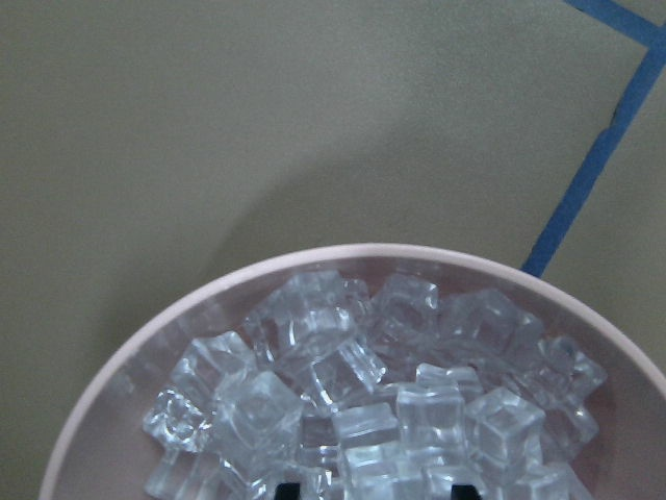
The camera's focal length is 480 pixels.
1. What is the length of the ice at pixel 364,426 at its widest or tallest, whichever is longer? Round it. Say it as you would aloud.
Two centimetres.
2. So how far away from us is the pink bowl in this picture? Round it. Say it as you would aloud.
Sixteen centimetres.
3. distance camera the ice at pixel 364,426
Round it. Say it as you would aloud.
Seventeen centimetres.
